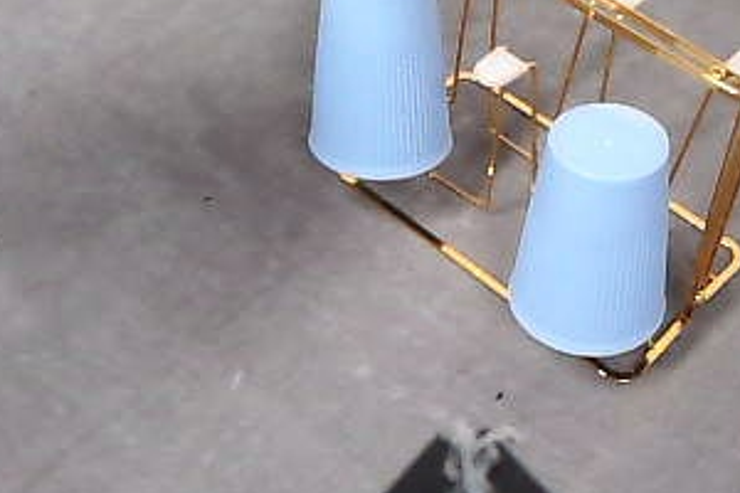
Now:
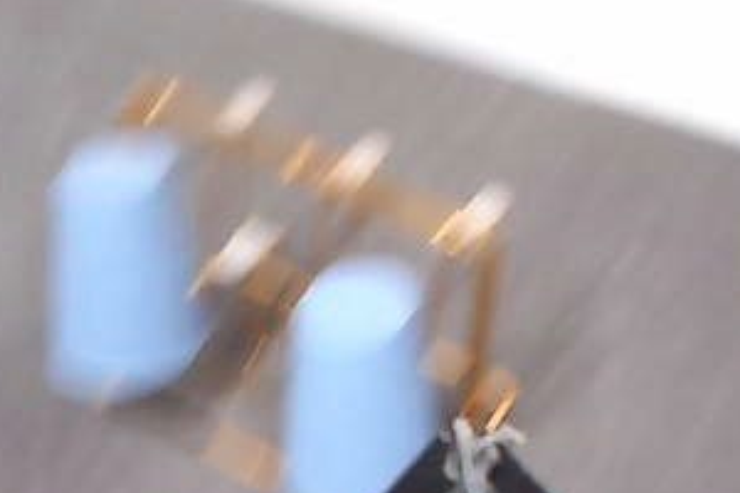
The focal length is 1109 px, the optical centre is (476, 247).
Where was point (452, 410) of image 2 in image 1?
[686, 261]
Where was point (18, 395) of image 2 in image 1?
[267, 170]
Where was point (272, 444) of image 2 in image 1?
[499, 260]
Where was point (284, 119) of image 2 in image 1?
out of view
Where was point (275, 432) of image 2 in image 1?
[503, 249]
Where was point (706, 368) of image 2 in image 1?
out of view
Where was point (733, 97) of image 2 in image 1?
out of view
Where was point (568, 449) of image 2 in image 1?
out of view
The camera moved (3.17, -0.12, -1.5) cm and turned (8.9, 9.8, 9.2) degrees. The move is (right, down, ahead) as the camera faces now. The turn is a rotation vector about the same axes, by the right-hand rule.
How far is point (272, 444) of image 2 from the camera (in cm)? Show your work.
In image 1: (499, 260)
Lens distortion: small
Corrected for the turn = (499, 260) rotated by (-8.9, -9.8, -9.2) degrees = (323, 446)
Parallax in x = 323 - 272 = 51 px
Pixels from centre = 323 - 476 = -153 px
Depth = (focal length · move right - pixels from centre · move ahead) / parallax = (1109 · 3.17 - (-153) · (-1.5)) / 51 = (3515.53 - 229.5) / 51 = 3286.03 / 51 = 64.4 cm
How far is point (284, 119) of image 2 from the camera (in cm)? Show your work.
In image 1: out of view, so can't triangulate
Depth by eye ≈ 86.3 cm
